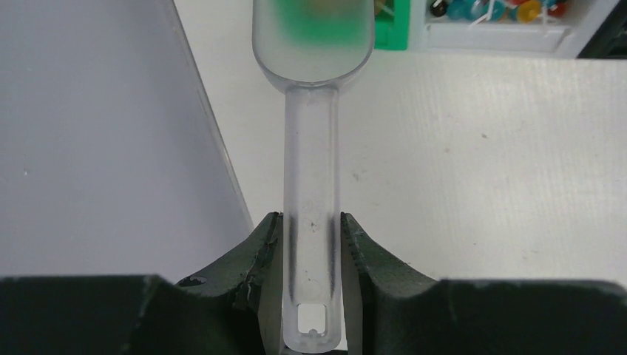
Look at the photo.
Q: how far is pixel x=160, y=116 from pixel x=375, y=210 in real life
1) 29 cm
2) 54 cm
3) 15 cm
4) 8 cm
A: 1
Q: Between pixel x=220, y=232 and pixel x=375, y=210, what's closest to the camera?
1) pixel x=220, y=232
2) pixel x=375, y=210
A: 2
Q: what's the real distance pixel x=220, y=232 to pixel x=440, y=231
1) 55 cm
2) 30 cm
A: 2
